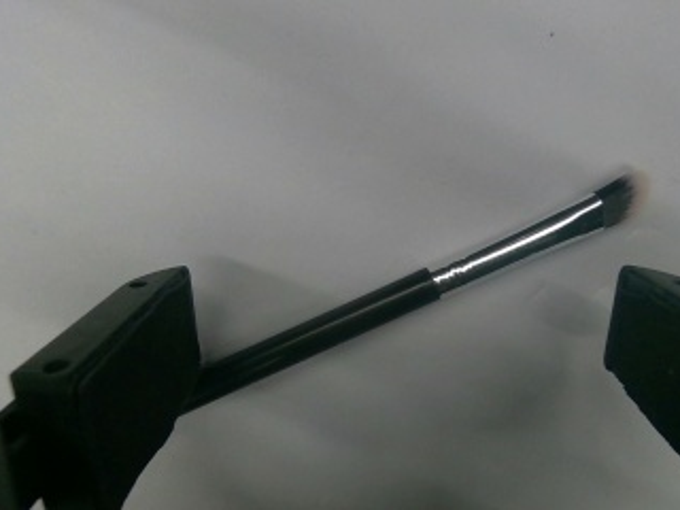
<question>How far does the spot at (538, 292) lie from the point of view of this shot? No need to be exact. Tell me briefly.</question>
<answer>It's 4 inches away.</answer>
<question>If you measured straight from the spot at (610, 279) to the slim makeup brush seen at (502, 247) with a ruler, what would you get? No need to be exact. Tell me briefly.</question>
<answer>About 1 inch.</answer>
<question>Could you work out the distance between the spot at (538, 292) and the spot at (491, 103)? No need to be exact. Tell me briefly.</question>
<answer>Close to 2 inches.</answer>
